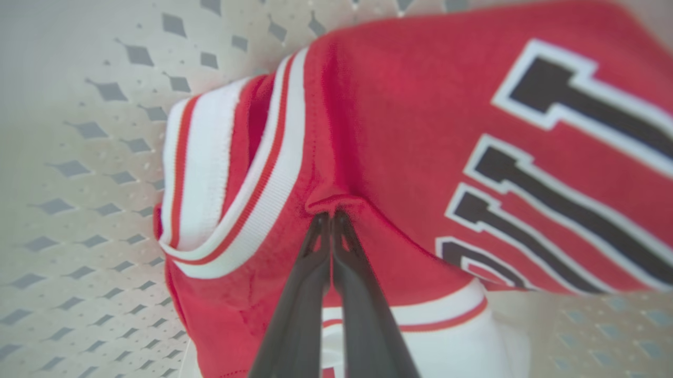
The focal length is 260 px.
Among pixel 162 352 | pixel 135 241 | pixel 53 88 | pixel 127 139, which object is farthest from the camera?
pixel 162 352

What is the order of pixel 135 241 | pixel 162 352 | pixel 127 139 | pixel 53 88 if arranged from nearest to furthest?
1. pixel 53 88
2. pixel 127 139
3. pixel 135 241
4. pixel 162 352

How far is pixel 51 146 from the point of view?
6.7 cm

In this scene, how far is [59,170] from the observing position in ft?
0.234

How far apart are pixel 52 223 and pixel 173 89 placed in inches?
2.27

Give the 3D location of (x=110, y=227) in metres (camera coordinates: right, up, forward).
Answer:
(-0.087, -0.018, 0.095)

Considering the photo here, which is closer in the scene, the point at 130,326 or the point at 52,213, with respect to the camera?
the point at 52,213

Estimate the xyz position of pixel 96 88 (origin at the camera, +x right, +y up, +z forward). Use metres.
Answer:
(-0.064, 0.025, 0.065)

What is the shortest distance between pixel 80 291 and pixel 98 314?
0.018m

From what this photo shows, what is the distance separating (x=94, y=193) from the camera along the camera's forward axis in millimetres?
84

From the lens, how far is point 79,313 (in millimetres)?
95

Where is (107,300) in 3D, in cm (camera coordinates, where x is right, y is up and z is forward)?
(-9.9, -5.2, 10.6)

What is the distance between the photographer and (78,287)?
9.2cm

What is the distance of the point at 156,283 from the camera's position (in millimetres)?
128

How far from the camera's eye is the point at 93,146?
0.076 m

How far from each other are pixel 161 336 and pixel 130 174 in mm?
107

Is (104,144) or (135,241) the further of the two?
(135,241)

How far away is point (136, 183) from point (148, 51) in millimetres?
52

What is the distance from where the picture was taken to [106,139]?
7.7 cm

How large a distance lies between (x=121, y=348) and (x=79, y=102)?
0.121 meters

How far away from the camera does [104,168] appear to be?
8.2 cm

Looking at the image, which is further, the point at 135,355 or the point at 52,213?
the point at 135,355

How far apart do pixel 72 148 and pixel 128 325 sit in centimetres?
9.6
